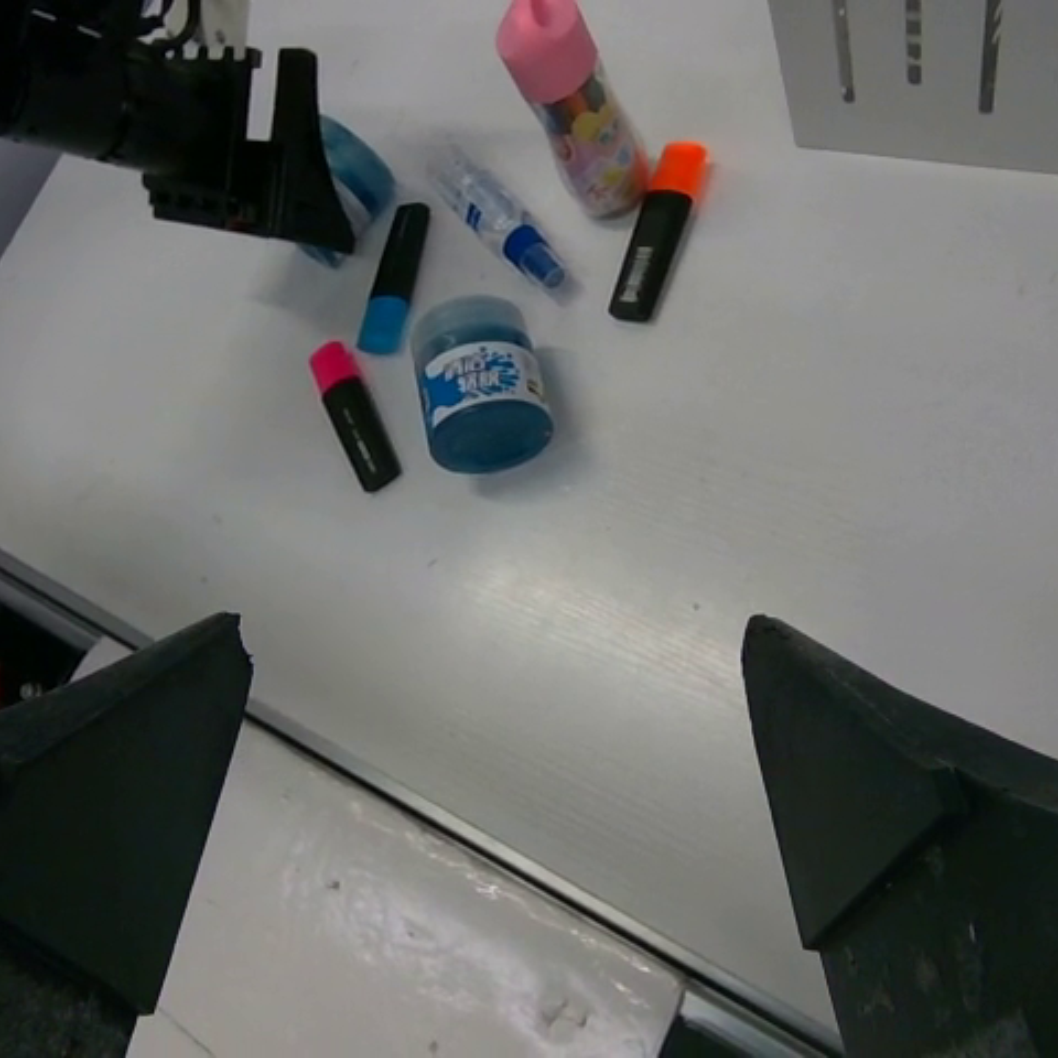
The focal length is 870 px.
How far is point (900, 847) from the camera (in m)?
0.086
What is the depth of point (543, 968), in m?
0.376
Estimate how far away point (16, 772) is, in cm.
8.2
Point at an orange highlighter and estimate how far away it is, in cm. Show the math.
Pixel: (675, 186)
Edge pixels: (624, 320), (691, 143)
Apparent size = √((691 − 624)² + (320 − 143)²) = 189 px
Real size ≈ 10.7 cm
Distance = focal length × real size ÷ apparent size = 870 × 10.7 ÷ 189 = 49.3 cm
